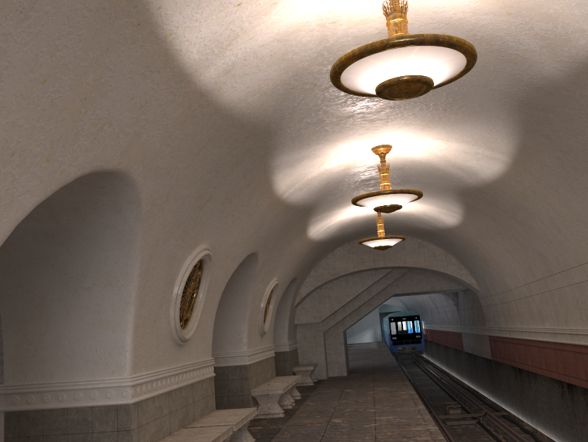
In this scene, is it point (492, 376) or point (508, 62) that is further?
point (492, 376)

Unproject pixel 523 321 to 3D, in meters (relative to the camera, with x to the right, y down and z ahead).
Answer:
(4.95, 2.16, 14.24)

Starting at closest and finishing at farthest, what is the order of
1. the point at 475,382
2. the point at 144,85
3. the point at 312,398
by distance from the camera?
the point at 144,85
the point at 312,398
the point at 475,382

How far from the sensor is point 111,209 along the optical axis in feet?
19.0

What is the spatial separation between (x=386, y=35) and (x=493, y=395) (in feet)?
53.6

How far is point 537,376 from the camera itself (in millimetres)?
14006

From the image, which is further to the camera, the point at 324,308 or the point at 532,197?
the point at 324,308

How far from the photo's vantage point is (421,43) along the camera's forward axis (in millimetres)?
4058

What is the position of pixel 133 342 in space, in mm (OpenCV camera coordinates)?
(-1565, 1180, 6353)

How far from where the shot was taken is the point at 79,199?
221 inches

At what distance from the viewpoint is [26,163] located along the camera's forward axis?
3.86m

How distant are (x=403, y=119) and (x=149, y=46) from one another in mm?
4515

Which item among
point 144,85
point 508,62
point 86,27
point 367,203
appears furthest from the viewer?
point 367,203

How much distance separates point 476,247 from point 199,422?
895cm

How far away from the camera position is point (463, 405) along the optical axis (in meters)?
19.7

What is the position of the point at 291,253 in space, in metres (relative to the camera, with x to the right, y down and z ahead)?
(-0.06, 0.69, 14.04)

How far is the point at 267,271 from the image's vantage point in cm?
1280

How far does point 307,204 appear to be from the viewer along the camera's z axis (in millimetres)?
11330

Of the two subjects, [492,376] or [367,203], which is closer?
[367,203]

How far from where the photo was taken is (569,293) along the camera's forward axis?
10.6 meters

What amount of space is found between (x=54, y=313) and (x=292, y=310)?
12436 millimetres

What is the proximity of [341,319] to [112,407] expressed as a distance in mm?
14301

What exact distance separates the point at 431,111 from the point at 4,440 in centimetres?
579
